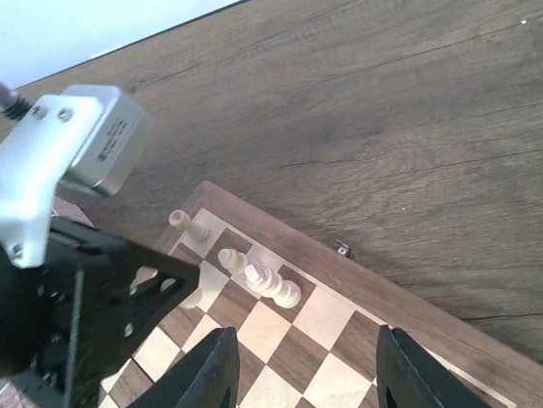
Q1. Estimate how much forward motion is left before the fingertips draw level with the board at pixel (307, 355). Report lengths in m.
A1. approximately 0.104m

